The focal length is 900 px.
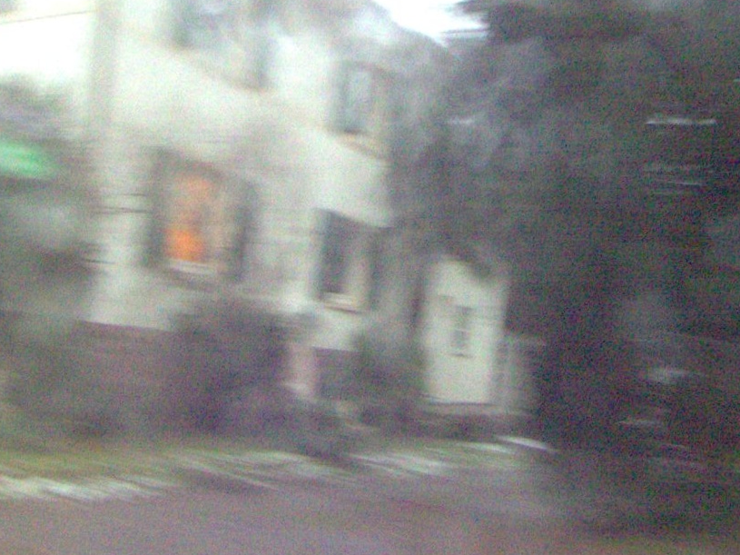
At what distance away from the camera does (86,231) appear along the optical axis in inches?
360

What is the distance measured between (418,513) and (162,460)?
99.4 inches

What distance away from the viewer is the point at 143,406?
11.5m

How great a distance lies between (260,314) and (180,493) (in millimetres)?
4825

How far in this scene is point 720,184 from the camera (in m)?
5.91

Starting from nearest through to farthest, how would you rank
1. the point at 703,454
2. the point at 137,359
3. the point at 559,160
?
the point at 559,160
the point at 703,454
the point at 137,359

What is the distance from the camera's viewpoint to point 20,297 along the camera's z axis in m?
10.9

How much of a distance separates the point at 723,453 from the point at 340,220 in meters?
10.0

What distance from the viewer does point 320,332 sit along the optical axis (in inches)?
618

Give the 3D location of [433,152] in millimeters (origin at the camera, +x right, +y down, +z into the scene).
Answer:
(476, -929, 7192)

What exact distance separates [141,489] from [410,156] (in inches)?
137

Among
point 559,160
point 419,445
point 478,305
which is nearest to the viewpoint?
point 559,160

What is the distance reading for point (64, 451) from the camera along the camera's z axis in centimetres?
815

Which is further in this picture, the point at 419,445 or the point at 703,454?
the point at 419,445

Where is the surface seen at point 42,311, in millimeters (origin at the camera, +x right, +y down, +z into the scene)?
(-3414, 334, 9039)

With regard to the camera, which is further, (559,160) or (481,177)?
(481,177)

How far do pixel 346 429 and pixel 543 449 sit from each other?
13.5 ft

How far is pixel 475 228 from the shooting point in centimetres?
734

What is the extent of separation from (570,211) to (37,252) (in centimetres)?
606

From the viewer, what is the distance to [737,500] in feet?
22.8

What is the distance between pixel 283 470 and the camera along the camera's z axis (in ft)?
31.3

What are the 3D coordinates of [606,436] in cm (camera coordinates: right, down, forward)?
(201, 132, 783)

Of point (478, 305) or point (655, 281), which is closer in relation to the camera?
point (655, 281)
